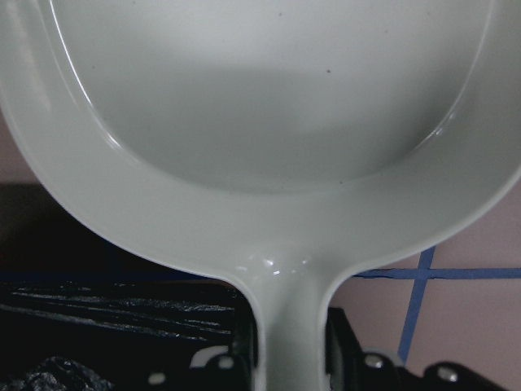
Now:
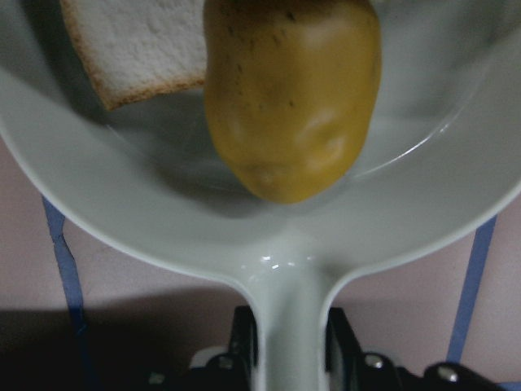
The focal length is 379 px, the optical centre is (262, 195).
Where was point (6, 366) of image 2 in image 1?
[35, 239]
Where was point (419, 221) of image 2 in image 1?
[392, 74]
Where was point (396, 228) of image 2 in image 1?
[372, 81]
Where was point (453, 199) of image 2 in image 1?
[422, 55]
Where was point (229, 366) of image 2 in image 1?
on the gripper
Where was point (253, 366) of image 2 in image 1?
moved
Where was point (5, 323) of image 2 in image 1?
[34, 197]
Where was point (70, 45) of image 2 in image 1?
out of view
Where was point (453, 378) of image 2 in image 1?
on the gripper
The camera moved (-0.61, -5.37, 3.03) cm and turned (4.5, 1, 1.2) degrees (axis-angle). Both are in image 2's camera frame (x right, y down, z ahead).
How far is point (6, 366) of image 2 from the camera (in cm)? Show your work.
Match in image 1: (35, 239)
Lens distortion: small
Without the rotation = (35, 239) rotated by (-4.5, -1, -1.2) degrees = (24, 275)
Shift in y = 275 − 366 = -91 px
Pixels from centre = 275 − 195 = 80 px
Depth = (focal length × move down − pixels from centre × move ahead) ÷ shift = (379 × (-5.37) − 80 × 3.03) ÷ (-91) = (-2035.23 − 242.4) ÷ (-91) = -2277.63 ÷ (-91) = 25.0 cm
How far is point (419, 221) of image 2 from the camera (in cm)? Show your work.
Match in image 1: (392, 74)
Lens distortion: small
Without the rotation = (392, 74) rotated by (-4.5, -1, -1.2) degrees = (380, 104)
Shift in y = 104 − 221 = -117 px
Pixels from centre = 104 − 195 = -91 px
Depth = (focal length × move down − pixels from centre × move ahead) ÷ shift = (379 × (-5.37) − (-91) × 3.03) ÷ (-117) = (-2035.23 − (-275.73)) ÷ (-117) = -1759.5 ÷ (-117) = 15.0 cm
